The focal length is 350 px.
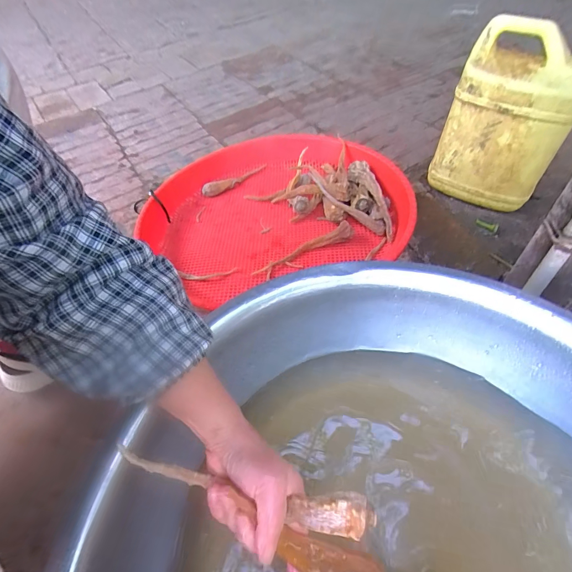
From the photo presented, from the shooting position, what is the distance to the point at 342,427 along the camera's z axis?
0.410 metres

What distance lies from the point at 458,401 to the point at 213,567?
32.2 centimetres

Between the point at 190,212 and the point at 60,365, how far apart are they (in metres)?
0.549

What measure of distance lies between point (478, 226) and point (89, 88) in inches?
55.64

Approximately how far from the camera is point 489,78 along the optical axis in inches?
19.87

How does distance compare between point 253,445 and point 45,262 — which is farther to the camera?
point 253,445

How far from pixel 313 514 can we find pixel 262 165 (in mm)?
723

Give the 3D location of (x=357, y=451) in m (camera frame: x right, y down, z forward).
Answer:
(0.083, 0.192, 0.405)

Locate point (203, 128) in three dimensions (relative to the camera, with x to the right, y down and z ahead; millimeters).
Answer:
(-243, -467, 1030)

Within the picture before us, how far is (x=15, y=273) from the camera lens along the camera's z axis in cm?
21.9

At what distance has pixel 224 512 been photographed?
28.6 cm

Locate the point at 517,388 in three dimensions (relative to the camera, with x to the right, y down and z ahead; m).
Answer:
(0.274, 0.121, 0.413)

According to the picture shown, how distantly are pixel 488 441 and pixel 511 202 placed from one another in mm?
445

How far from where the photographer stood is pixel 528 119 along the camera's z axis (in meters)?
0.518

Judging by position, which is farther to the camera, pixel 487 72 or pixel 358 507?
pixel 487 72

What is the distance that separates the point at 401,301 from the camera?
430 mm

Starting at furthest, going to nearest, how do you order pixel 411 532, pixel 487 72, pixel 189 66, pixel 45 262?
pixel 189 66 > pixel 487 72 > pixel 411 532 > pixel 45 262

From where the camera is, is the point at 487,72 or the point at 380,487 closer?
the point at 380,487

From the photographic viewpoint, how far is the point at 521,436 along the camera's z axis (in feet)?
1.277

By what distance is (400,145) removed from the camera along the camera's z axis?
2.741ft

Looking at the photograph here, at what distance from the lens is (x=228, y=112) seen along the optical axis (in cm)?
107.2

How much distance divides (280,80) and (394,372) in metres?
1.104

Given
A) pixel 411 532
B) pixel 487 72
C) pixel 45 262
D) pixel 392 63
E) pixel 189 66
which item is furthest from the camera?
pixel 189 66
